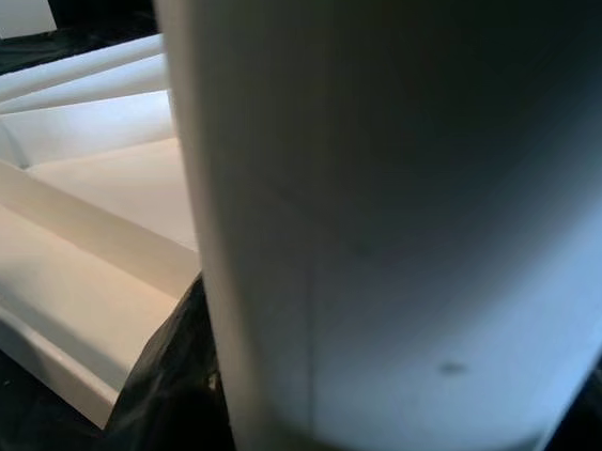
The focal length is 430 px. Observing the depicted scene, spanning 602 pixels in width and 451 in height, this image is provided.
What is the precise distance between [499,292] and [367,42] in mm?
33

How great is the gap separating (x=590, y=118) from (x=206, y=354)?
5.7 centimetres

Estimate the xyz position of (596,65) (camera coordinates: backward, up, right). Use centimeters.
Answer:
(-4.2, 1.6, 3.0)

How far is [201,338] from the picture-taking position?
6.4cm

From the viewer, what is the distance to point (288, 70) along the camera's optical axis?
4.3cm

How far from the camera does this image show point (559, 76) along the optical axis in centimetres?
4.2

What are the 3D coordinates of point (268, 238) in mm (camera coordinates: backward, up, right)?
(-52, -2, -4)

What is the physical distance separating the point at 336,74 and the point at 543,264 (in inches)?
1.33

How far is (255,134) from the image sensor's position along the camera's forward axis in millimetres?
48

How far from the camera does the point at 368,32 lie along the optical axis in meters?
0.04

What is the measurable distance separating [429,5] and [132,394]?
0.06m

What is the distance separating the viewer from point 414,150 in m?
0.04

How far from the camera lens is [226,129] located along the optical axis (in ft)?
0.16

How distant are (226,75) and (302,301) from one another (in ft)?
0.09

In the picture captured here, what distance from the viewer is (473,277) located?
0.05 metres

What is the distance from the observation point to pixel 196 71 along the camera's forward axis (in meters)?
0.05

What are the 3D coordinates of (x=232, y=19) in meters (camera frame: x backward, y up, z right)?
(-0.044, 0.022, -0.007)

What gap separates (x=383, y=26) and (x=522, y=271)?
0.108 ft
